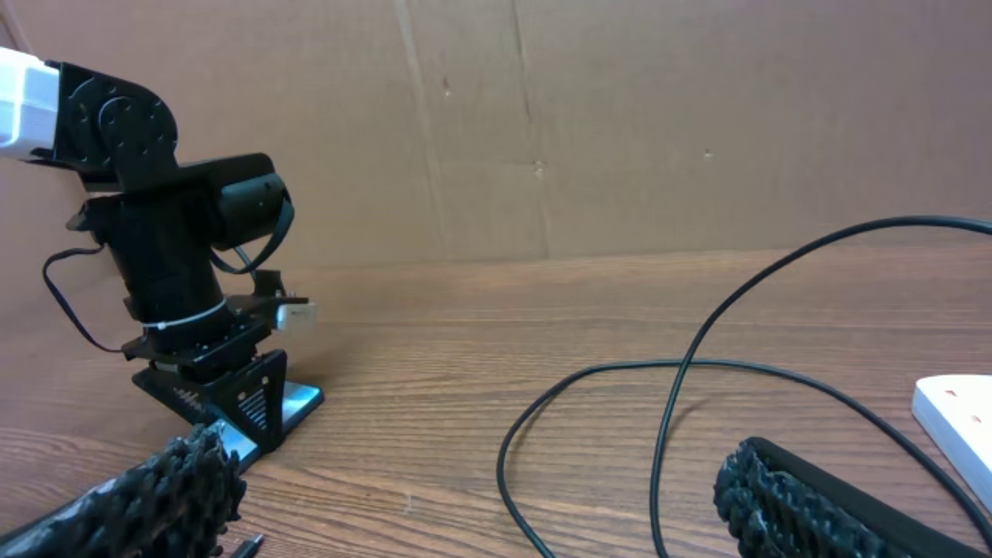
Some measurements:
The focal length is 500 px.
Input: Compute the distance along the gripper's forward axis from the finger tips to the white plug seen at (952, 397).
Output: About 0.165 m.
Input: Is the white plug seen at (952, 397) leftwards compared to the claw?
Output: No.
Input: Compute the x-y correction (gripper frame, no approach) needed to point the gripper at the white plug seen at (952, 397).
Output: 0.267 m right / 0.114 m down.
